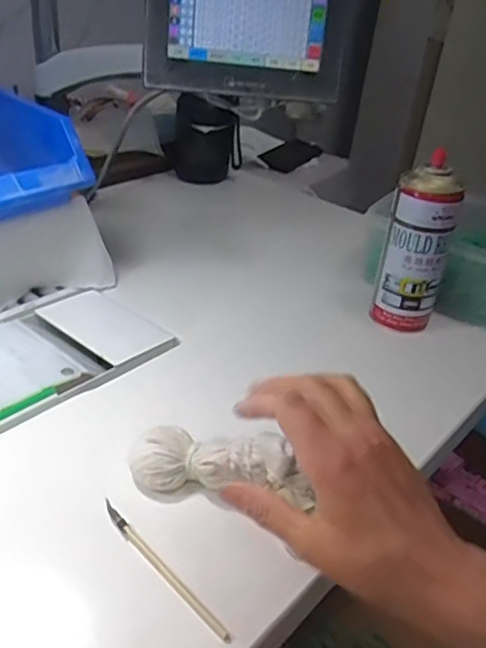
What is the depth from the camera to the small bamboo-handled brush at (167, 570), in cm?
40.2
